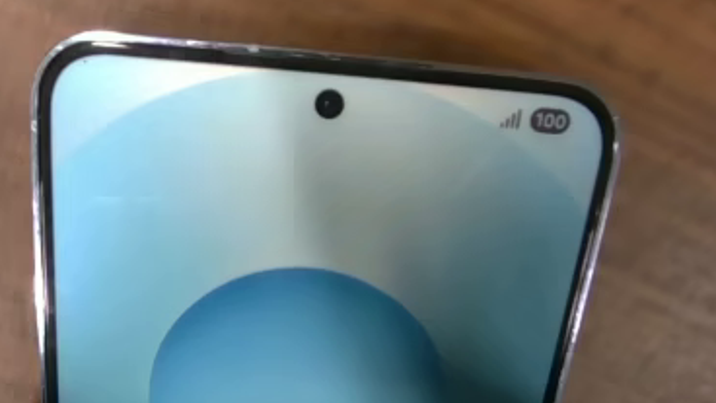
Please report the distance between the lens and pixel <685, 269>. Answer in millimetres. Approximately 95 millimetres.
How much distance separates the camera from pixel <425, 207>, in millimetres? Approximately 75 millimetres.
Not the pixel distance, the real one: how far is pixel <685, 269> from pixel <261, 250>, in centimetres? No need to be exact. Approximately 6 centimetres.
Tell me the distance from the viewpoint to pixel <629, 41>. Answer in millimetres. Approximately 86 millimetres.
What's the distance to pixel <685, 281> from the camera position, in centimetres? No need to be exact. Approximately 10 centimetres.
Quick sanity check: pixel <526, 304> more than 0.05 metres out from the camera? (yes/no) Yes.
